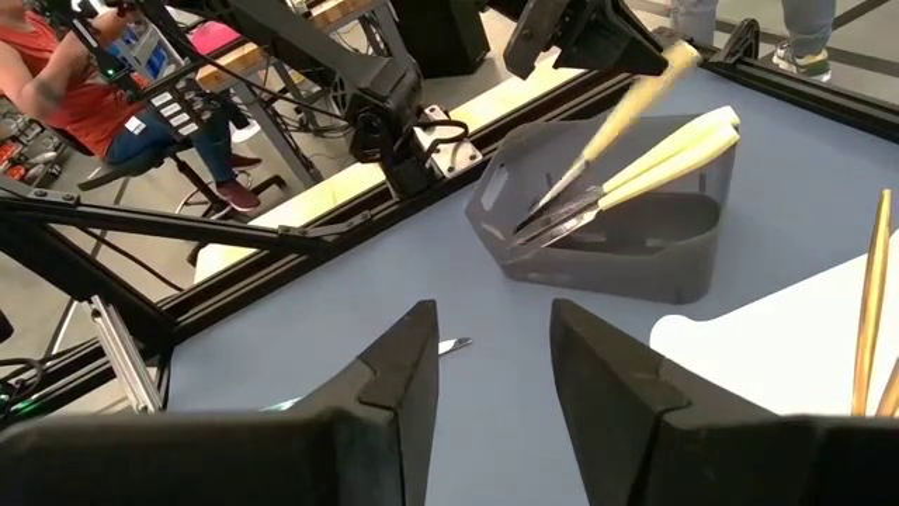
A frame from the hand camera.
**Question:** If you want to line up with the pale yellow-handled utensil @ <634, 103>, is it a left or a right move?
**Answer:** Right

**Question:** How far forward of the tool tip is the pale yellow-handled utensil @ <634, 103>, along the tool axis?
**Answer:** Approximately 258 millimeters

